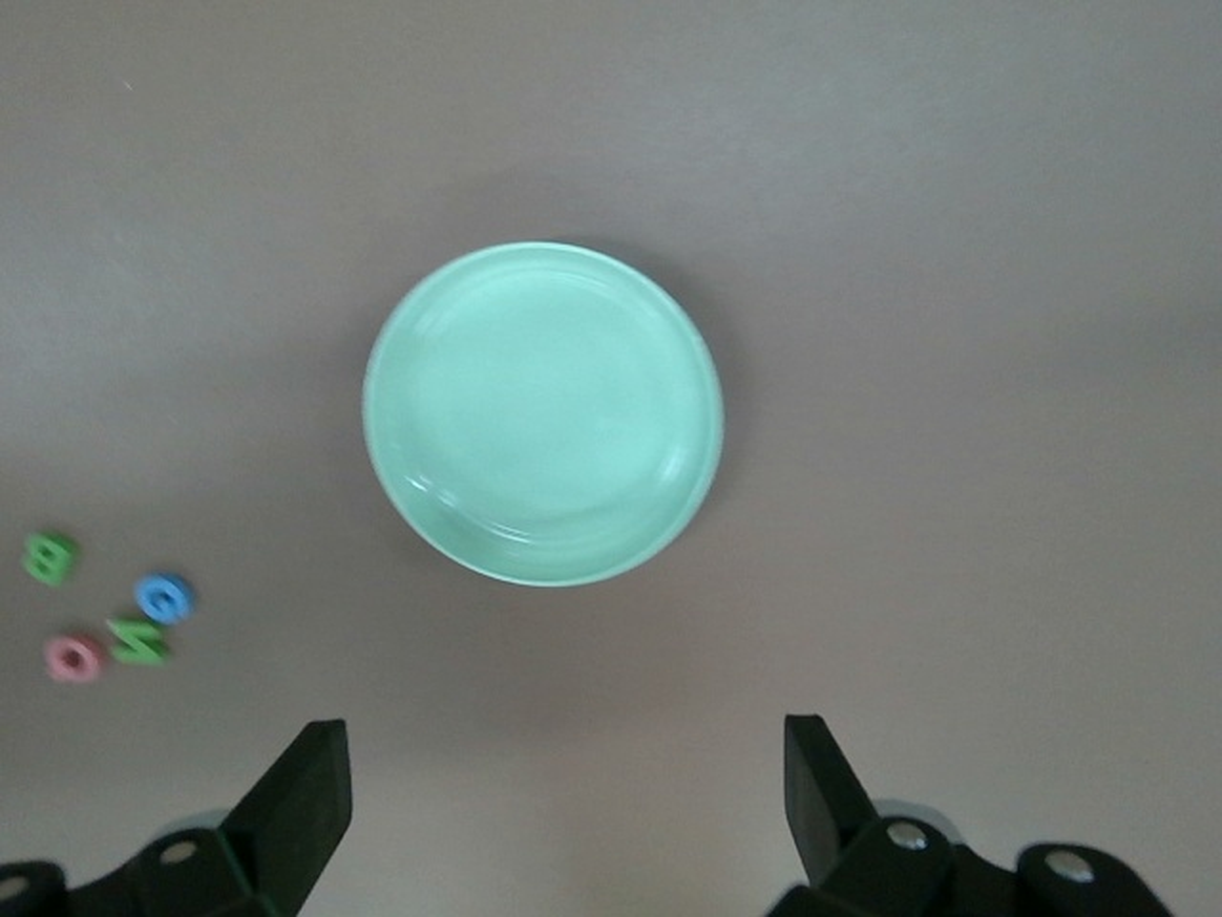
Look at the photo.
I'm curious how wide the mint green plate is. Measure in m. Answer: 0.197m
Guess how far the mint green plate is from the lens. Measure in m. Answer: 0.429m
